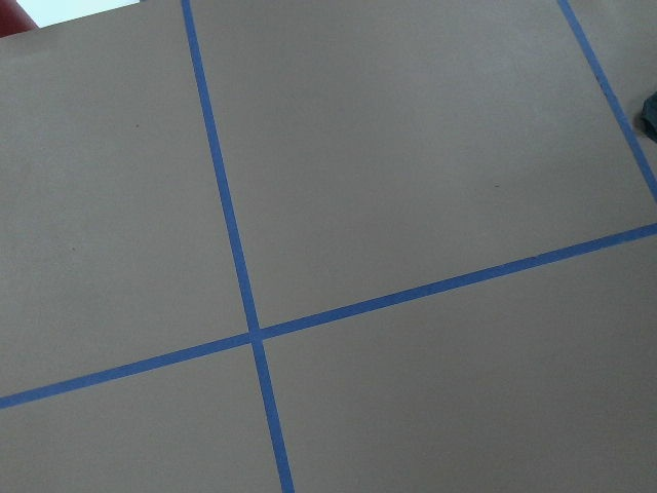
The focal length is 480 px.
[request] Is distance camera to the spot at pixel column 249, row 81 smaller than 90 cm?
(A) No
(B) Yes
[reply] B
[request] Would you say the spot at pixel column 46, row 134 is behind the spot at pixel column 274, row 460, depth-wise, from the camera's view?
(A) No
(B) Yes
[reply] B
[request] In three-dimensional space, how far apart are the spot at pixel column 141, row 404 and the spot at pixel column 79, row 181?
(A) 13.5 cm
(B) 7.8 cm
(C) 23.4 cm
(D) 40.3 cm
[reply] C
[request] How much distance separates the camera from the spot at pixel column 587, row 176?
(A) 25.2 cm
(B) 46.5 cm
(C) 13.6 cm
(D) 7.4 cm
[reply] B
